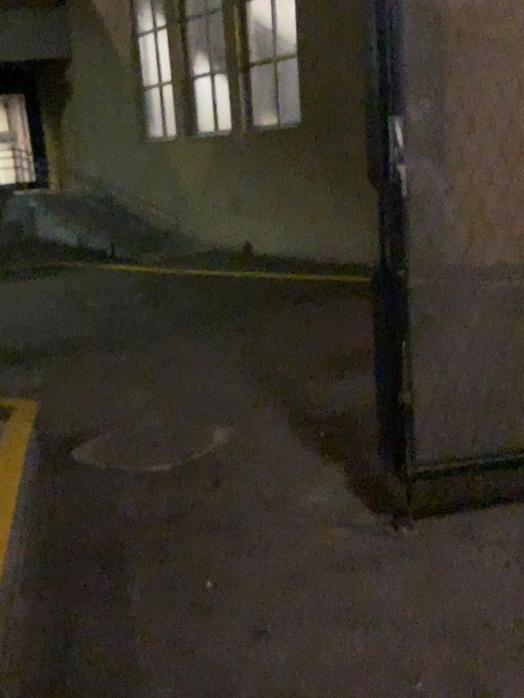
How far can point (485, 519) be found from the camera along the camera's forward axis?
134 inches

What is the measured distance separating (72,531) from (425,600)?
4.87ft

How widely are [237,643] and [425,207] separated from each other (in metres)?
1.68

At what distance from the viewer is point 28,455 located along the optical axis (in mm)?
4456

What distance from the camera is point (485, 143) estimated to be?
317 centimetres

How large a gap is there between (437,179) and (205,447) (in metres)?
1.90

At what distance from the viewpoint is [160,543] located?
339cm

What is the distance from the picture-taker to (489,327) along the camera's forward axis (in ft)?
11.1

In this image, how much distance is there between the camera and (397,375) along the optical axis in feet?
10.8

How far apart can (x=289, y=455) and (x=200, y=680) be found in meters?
1.81

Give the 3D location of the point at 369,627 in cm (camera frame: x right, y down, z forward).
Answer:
(33, 87, 271)

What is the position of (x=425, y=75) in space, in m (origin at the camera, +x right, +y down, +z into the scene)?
(0.58, -0.98, 3.11)

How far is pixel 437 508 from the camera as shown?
3.50 meters

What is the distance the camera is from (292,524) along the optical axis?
138 inches

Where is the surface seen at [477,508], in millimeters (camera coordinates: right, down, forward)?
(859, 636, 3496)

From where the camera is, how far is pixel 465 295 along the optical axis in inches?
131
